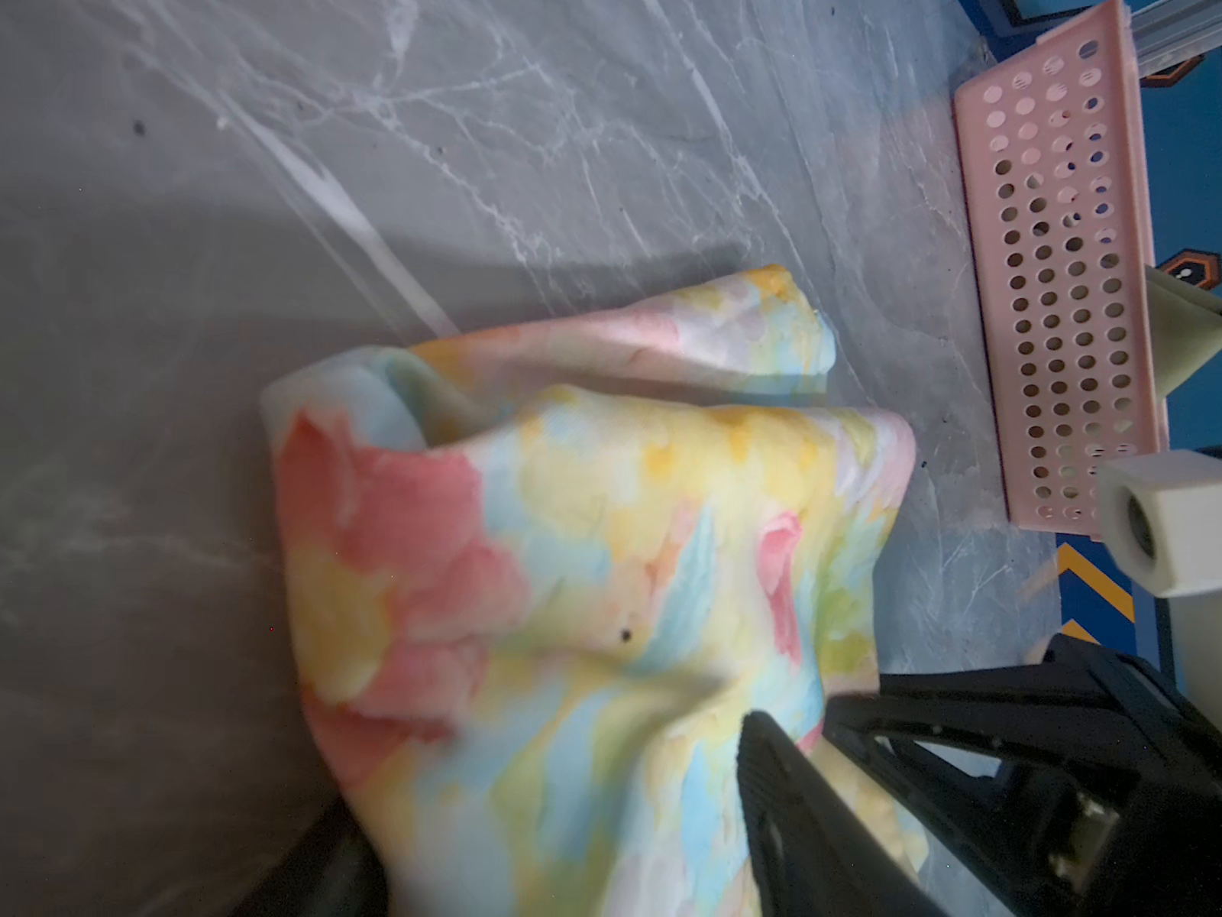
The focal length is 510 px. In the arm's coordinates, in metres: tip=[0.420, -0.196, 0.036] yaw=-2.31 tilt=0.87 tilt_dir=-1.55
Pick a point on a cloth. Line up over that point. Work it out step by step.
Cloth: pixel (577, 565)
Where the gripper would land: (523, 704)
Gap right in the picture ≈ -0.011 m, after correcting for the viewing angle (in raw pixels, the point is right of the landing spot)
Gap up in the picture ≈ 0.032 m
Picture right, in the arm's axes = (cos(yaw), sin(yaw)) = (cos(-2.31), sin(-2.31)) = (-0.674, -0.739)
Picture up, in the arm's axes = (-sin(yaw), cos(yaw)) = (0.739, -0.674)
Move = gap right × picture right + gap up × picture up = -0.011 × (-0.674, -0.739) + 0.032 × (0.739, -0.674) = (0.031, -0.013) m
Goal = tip + move = (0.420, -0.196) + (0.031, -0.013) = (0.451, -0.209) m
Distance to move = √(0.031² + (-0.013)²) = 0.034 m
Already lined up (within 0.02 m)? 0.034 ≥ 0.02, so no
